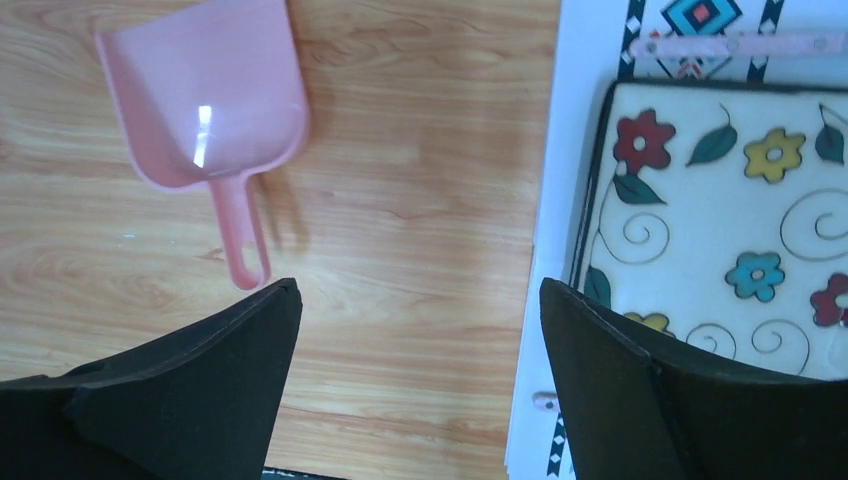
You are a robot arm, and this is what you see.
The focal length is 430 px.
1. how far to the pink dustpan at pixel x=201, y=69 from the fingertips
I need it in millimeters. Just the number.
261
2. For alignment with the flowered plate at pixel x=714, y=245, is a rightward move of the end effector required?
Yes
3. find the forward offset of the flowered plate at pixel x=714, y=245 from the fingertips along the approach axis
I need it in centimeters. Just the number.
10
